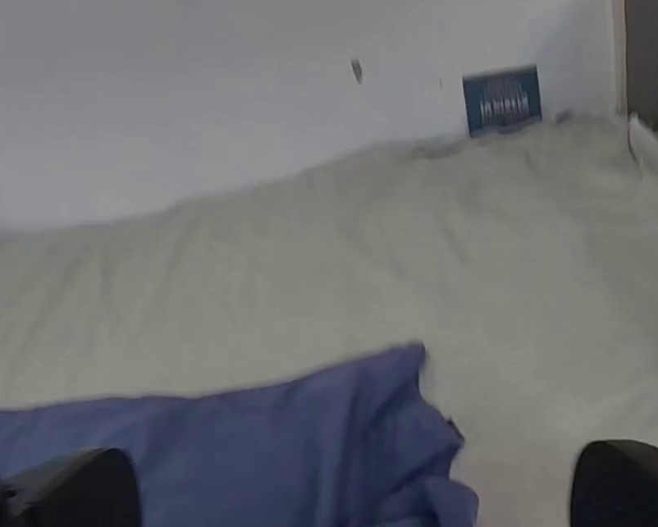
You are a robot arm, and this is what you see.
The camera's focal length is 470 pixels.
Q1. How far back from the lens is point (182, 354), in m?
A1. 0.558 m.

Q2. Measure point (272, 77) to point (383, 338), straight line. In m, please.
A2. 0.682 m or so.

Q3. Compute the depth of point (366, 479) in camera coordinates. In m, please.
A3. Around 0.348 m.

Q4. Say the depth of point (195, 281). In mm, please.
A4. I'd say 694 mm.

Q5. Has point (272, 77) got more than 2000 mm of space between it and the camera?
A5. no

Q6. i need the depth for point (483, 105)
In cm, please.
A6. Maybe 96.3 cm.

